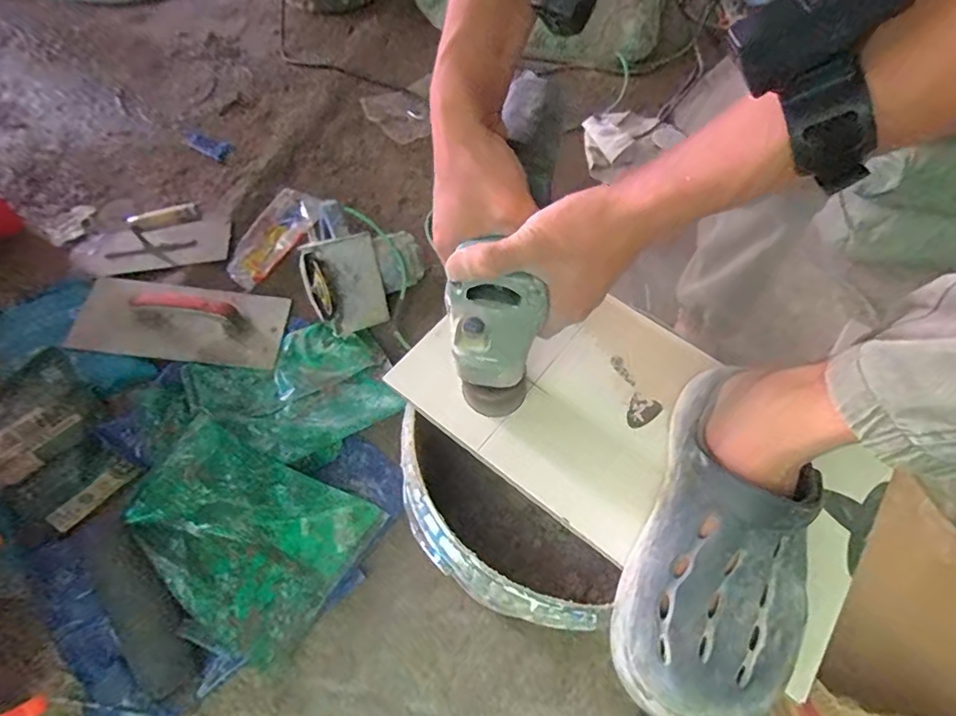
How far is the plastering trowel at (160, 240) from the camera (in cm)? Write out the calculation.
Endpoints: (71, 251), (231, 228)
Physical size ≈ 29.9 cm
Size in the image = √((231 − 71)² + (251 − 228)²) = 162 px
Focal length ≈ 520 px
Distance = focal length × physical size ÷ size in the image = 520 × 29.9 ÷ 162 = 96.0 cm
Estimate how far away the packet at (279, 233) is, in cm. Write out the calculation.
Endpoints: (309, 194), (233, 281)
Physical size ≈ 22.2 cm
Size in the image = √((309 − 233)² + (281 − 194)²) = 116 px
Distance = focal length × physical size ÷ size in the image = 520 × 22.2 ÷ 116 = 99.5 cm
